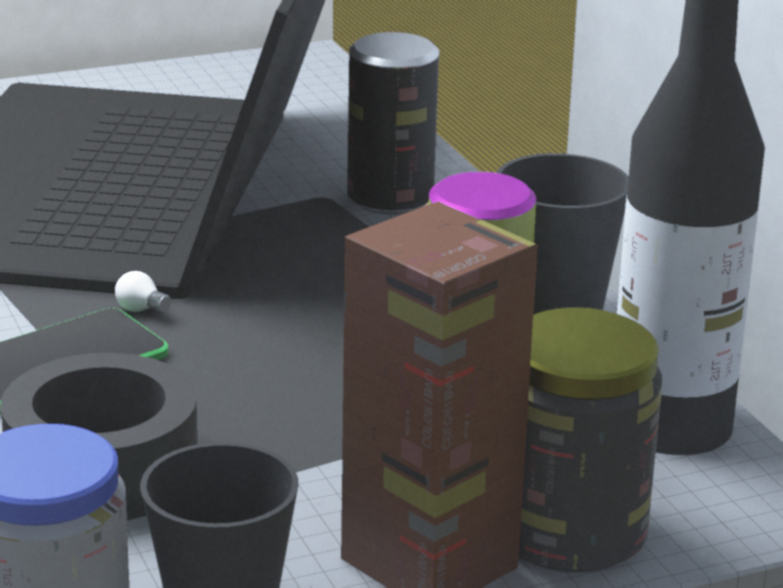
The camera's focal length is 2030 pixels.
Q1. Along the viewing direction, how far away is the bulb at (140, 293)? I need it in m. Roughly is fine. Reply in plain English.
A1. It's about 1.3 metres away.

Q2. Depth reading at the box at (435, 398)? I need it in m. Roughly is fine. Reply in plain English.
A2. 1.0 metres or so.

Q3. Need the farther of the cup at (573, 230) and the spot at (44, 535) from the camera. Reply in plain English.
A3. The farther one is the cup at (573, 230).

